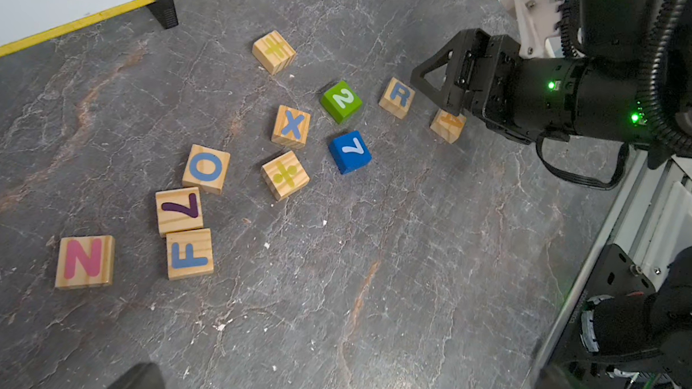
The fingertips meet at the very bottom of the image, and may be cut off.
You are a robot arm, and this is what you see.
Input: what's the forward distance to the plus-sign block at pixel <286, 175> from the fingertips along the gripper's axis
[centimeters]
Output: The along-axis distance from the fingertips to the plus-sign block at pixel <286, 175> works out to 22.5 centimeters.
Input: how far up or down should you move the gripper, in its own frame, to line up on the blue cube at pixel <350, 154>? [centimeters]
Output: For the arm to point straight at the blue cube at pixel <350, 154>, its up/down shift in the gripper's frame is 5.8 centimeters down.
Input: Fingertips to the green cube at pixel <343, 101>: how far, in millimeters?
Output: From the fingertips, the distance to the green cube at pixel <343, 101> comes to 298 millimeters.
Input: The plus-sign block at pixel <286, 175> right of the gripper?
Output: No
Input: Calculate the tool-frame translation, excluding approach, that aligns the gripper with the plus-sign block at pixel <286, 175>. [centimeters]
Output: The sideways and vertical offset from the gripper's axis to the plus-sign block at pixel <286, 175> is 5.0 centimeters to the left and 6.1 centimeters down.
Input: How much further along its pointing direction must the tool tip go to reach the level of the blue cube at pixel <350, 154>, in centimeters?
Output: Ignoring sideways offset, the blue cube at pixel <350, 154> is ahead of the fingertips along the approach axis by 25.9 centimeters.
